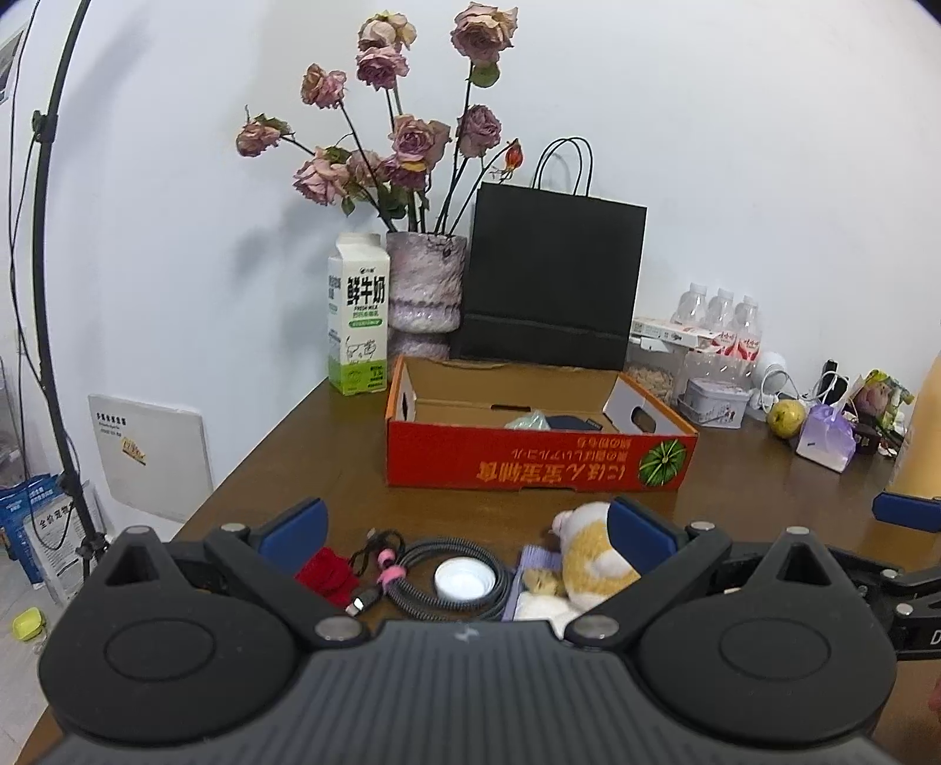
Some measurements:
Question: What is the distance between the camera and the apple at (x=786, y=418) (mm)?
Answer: 603 millimeters

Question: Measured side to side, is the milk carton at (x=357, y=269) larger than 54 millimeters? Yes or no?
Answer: Yes

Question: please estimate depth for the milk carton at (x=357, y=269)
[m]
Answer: 0.578 meters

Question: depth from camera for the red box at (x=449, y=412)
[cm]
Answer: 60.4 centimeters

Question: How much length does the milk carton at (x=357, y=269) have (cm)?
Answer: 23.4 centimeters

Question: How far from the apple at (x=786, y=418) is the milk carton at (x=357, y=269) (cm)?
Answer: 72.5 centimeters

